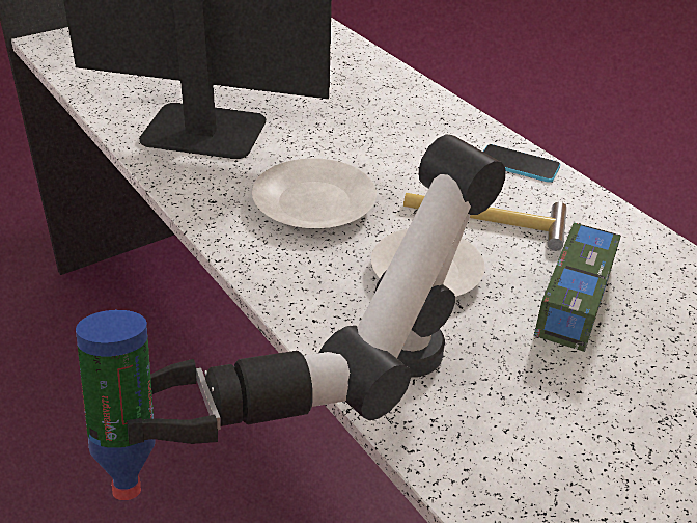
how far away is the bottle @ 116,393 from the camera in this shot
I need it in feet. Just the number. 2.8
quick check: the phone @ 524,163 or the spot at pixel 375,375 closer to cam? spot at pixel 375,375
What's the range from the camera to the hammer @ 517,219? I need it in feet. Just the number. 4.8
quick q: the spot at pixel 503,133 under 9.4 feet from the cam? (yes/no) yes
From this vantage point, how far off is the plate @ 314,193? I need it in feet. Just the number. 5.0
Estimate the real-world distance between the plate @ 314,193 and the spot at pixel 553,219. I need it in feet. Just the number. 1.4
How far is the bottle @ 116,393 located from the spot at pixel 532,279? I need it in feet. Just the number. 2.5
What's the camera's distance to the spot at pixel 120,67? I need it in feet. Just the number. 5.4
